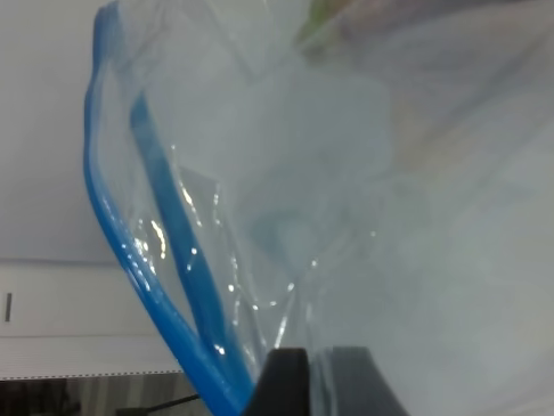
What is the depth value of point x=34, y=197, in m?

0.862

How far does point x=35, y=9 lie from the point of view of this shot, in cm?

70.4

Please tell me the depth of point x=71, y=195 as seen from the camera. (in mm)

865

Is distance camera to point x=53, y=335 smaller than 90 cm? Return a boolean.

false

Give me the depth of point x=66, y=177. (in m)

0.844

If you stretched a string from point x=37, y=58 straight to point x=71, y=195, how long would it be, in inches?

7.4

